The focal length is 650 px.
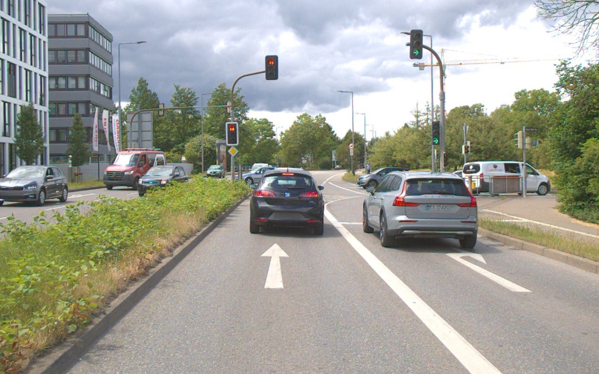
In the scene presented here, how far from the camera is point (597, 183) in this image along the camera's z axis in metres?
20.7

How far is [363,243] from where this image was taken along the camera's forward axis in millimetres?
13844

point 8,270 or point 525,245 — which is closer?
point 8,270

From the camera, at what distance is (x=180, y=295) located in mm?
7972

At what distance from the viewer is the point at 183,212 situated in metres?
15.7

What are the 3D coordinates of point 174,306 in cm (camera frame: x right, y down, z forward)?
(-141, 127, 734)

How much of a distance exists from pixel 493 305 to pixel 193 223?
8044 mm

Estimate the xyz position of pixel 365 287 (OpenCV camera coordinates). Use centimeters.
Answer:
(88, 128, 877)

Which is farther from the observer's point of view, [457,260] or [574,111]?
[574,111]

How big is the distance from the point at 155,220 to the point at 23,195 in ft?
46.3

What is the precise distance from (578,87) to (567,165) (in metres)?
2.73

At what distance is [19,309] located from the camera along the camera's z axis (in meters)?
5.35

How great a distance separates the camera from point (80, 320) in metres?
5.42

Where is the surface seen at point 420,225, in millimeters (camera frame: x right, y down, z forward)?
(2222, 666, 12047)

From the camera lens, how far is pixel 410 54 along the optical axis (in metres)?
23.0

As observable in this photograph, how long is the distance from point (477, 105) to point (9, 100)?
141 ft

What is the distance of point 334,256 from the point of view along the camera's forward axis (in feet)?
38.5

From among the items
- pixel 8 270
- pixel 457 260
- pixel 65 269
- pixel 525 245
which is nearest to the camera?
pixel 65 269

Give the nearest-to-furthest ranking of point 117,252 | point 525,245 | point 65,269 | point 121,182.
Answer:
point 65,269 → point 117,252 → point 525,245 → point 121,182

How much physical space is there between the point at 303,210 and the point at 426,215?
10.6 ft

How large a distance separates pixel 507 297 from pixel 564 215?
16908mm

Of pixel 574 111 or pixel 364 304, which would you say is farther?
pixel 574 111

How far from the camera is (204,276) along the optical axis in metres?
9.31
